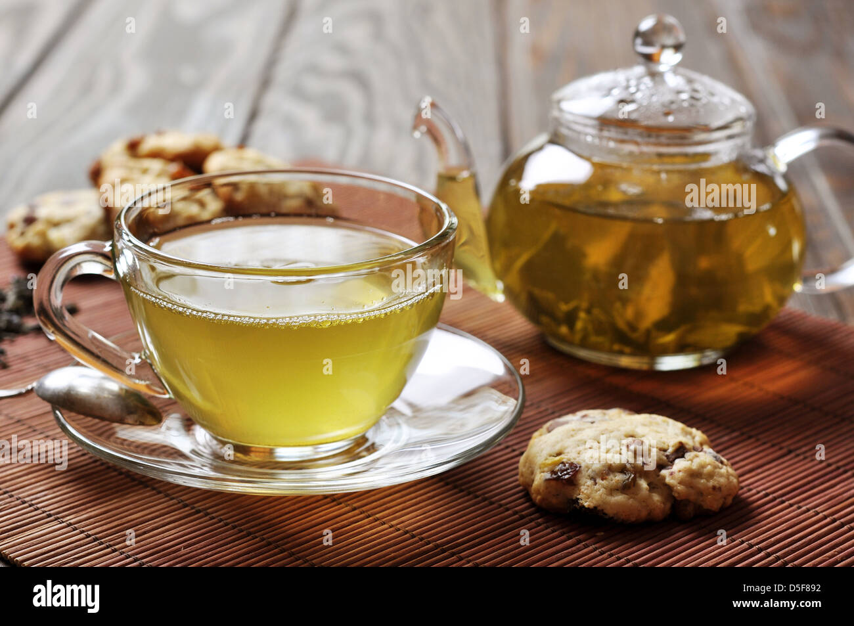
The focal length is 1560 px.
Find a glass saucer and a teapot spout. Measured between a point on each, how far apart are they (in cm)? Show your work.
Glass saucer: pixel (378, 458), depth ≈ 45.7 cm
Teapot spout: pixel (460, 196), depth ≈ 56.2 cm
Gap in the image plane ≈ 8.8 cm
Depth gap = 56.2 − 45.7 = 10.5 cm
Straight-line distance = √(gap in the image plane² + depth gap²) = √(8.8² + 10.5²) = 13.7 cm
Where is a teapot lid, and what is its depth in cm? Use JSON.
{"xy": [654, 97], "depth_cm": 52.7}
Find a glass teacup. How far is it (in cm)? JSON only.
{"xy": [268, 299], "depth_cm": 43.8}
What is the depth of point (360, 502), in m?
0.453
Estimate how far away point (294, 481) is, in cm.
42.8
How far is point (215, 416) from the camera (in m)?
0.458
